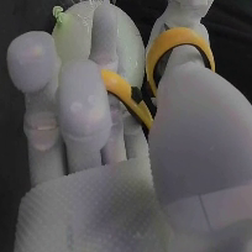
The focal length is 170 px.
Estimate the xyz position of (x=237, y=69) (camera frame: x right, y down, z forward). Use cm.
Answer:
(70.1, -26.0, 86.6)

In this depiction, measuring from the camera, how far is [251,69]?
863 millimetres

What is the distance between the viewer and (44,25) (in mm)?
228

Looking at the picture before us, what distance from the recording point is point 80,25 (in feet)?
0.628

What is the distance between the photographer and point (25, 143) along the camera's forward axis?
0.764 feet

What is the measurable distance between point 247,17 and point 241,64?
44.5 cm

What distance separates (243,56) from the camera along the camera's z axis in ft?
2.911

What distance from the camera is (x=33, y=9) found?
195 millimetres

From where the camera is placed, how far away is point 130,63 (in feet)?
0.751

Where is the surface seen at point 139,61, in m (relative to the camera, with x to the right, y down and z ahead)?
(0.018, -0.077, 0.239)

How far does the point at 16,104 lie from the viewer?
0.668 feet

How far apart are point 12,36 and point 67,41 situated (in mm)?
72

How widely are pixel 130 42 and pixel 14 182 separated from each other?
23.1cm

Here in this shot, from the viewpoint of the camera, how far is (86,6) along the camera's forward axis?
198mm

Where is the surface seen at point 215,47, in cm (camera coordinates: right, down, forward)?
(56.9, -38.8, 90.5)

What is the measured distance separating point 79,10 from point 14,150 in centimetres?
17.5
